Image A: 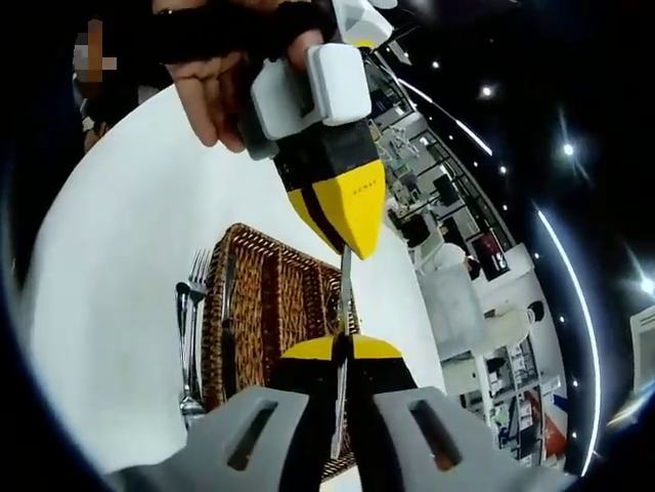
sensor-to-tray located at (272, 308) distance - 10.5 in
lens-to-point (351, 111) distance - 2.7 in
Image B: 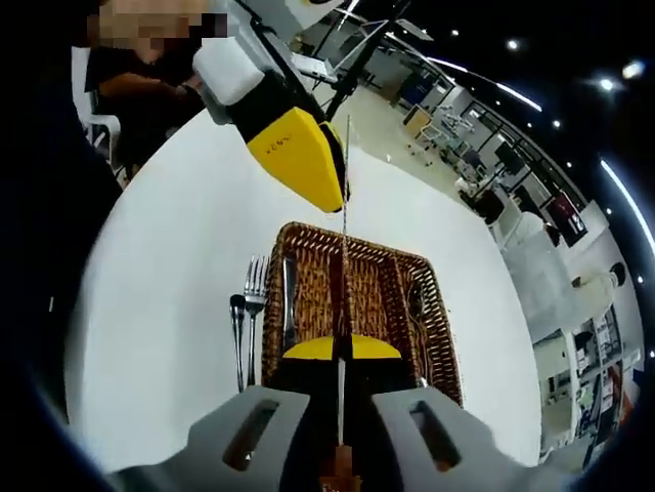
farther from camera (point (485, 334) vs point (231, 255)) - Point (485, 334)
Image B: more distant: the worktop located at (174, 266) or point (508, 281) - Point (508, 281)
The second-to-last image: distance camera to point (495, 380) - 102.2 in
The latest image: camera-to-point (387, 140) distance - 126.2 in
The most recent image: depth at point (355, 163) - 21.0 in
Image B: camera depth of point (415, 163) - 123.4 in
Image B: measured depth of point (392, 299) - 11.4 in
